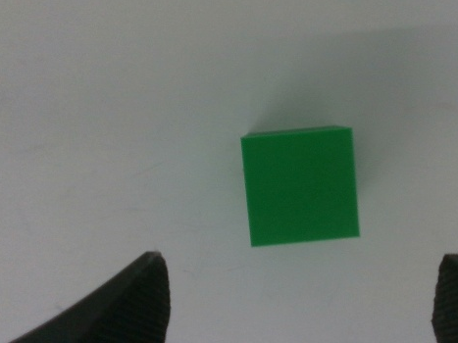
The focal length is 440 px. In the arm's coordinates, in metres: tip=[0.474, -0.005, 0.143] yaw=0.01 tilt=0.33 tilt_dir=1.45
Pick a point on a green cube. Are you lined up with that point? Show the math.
Green cube: pixel (300, 187)
Spot straight below the gripper: (283, 237)
Gap right in the image ≈ 0.007 m
Gap up in the image ≈ 0.022 m
Image right, in the arm's axes = (cos(yaw), sin(yaw)) = (cos(0.01), sin(0.01)) = (1.000, 0.010)
Image up, in the arm's axes = (-sin(yaw), cos(yaw)) = (-0.010, 1.000)
Move = gap right × image right + gap up × image up = 0.007 × (1.000, 0.010) + 0.022 × (-0.010, 1.000) = (0.007, 0.022) m
Target = tip + move = (0.474, -0.005) + (0.007, 0.022) = (0.481, 0.017) m
Distance to move = √(0.007² + 0.022²) = 0.023 m
Lined up (within 0.02 m)? 0.023 ≥ 0.02, so no
